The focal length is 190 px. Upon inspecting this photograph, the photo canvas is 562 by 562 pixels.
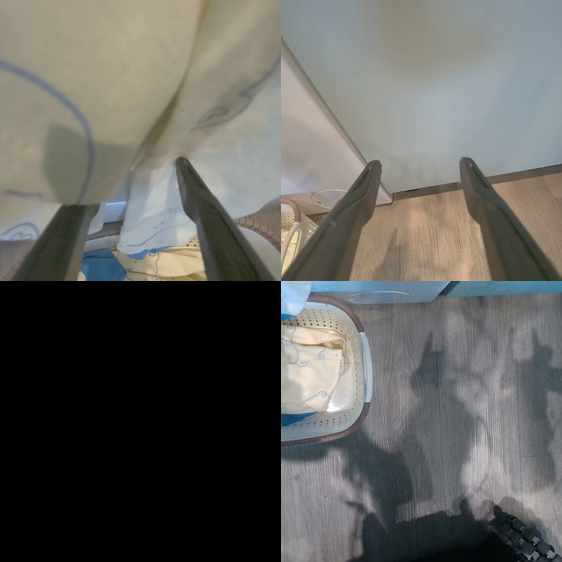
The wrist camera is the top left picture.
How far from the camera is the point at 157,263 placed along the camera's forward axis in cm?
26.0

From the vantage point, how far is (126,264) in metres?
0.25

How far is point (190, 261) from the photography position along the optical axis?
26.1 cm

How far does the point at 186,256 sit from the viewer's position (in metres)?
0.26
